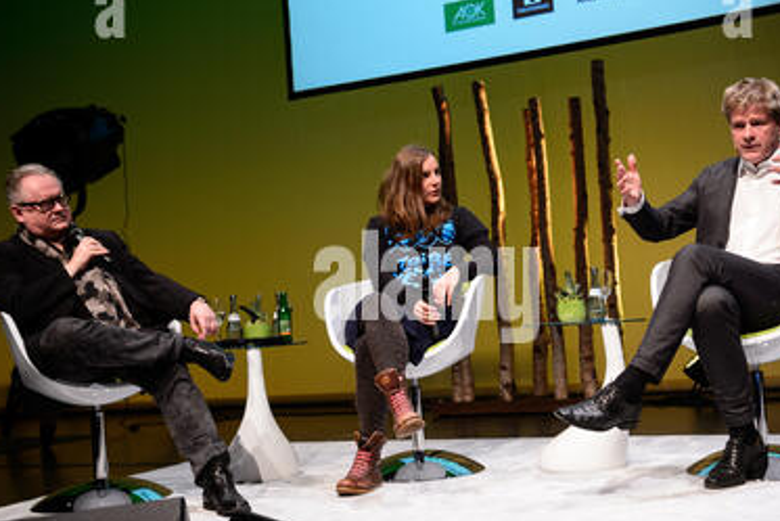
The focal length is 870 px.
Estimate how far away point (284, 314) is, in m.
3.50
